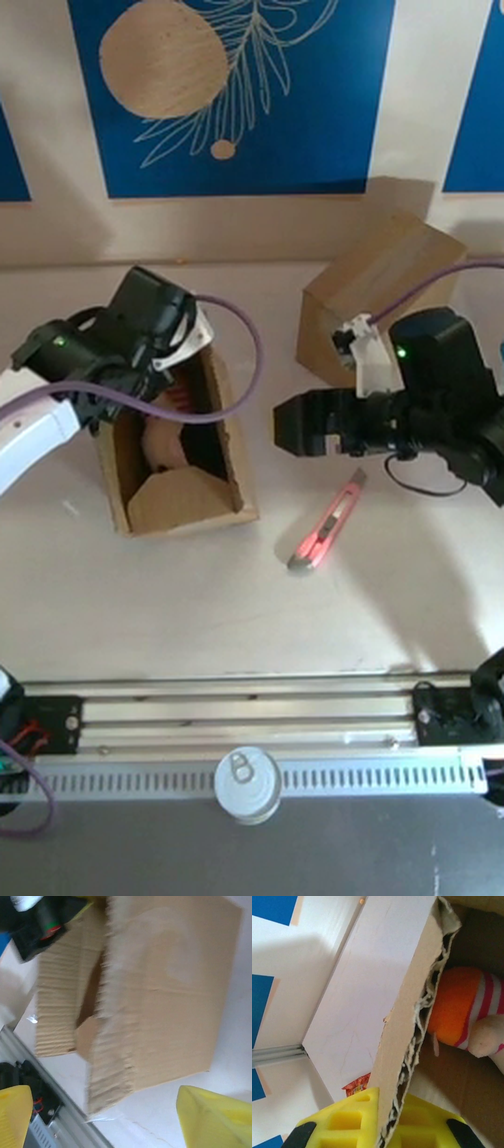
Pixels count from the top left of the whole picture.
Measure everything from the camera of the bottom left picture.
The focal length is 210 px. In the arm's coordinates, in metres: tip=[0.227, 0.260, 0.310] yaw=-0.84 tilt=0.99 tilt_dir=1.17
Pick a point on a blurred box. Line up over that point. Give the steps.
Blurred box: pixel (166, 995)
Where the gripper would land: (207, 1103)
Gap right in the picture ≈ 0.009 m, after correcting for the viewing angle (in raw pixels, the point is left of the landing spot)
Gap up in the picture ≈ 0.097 m
Picture right, in the arm's axes = (cos(yaw), sin(yaw)) = (cos(-0.84), sin(-0.84)) = (0.667, -0.745)
Picture up, in the arm's axes = (-sin(yaw), cos(yaw)) = (0.745, 0.667)
Move = gap right × picture right + gap up × picture up = 0.009 × (0.667, -0.745) + 0.097 × (0.745, 0.667) = (0.078, 0.058) m
Target = tip + move = (0.227, 0.260) + (0.078, 0.058) = (0.305, 0.318) m
Length of the move = √(0.078² + 0.058²) = 0.097 m
Already lined up (within 0.02 m)? 0.097 ≥ 0.02, so no
